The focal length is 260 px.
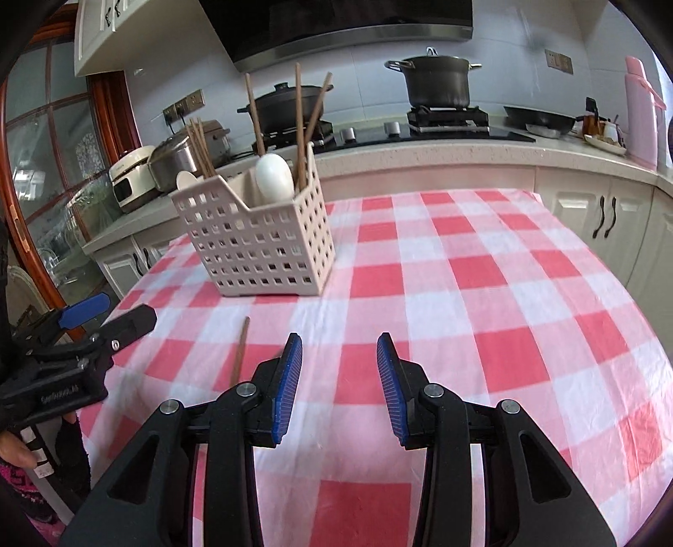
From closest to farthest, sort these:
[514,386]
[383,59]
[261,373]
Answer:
[261,373] < [514,386] < [383,59]

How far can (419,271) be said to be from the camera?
0.277m

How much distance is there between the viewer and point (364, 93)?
32.50 inches

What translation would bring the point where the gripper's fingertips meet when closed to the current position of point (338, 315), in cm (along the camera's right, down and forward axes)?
(-0.1, -0.1, 11.9)

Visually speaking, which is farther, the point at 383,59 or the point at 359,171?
the point at 383,59

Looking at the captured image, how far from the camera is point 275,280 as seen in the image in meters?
0.276

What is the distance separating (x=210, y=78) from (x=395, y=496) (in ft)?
4.481

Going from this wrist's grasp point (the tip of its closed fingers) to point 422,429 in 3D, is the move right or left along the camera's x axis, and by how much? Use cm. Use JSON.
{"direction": "right", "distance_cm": 2.3}

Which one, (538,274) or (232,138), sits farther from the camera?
(232,138)

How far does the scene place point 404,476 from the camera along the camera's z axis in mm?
120

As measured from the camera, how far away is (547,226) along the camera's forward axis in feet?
0.975

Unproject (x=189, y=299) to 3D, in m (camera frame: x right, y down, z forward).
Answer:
(-0.214, 0.030, 0.330)

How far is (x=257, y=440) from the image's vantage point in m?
0.063

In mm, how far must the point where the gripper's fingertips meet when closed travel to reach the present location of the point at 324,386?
75

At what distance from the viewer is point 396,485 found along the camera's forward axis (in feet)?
0.379

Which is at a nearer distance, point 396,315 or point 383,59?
point 396,315

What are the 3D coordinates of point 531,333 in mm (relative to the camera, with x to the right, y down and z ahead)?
(166, 47, 175)

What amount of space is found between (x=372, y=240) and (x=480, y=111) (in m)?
0.550

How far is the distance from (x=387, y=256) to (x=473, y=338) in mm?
156

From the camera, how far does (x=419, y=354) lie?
19.2 centimetres

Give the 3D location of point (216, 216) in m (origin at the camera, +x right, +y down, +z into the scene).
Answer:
(-0.123, -0.062, 0.236)

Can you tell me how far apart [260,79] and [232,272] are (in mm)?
992

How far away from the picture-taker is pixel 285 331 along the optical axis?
0.244m

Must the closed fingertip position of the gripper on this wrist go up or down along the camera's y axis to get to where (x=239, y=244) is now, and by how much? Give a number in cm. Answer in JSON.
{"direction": "up", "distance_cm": 7.1}

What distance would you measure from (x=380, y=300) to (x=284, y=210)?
4.92 inches

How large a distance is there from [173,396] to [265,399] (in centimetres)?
19.6

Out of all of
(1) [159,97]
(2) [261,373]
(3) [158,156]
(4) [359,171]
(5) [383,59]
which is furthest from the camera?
(1) [159,97]
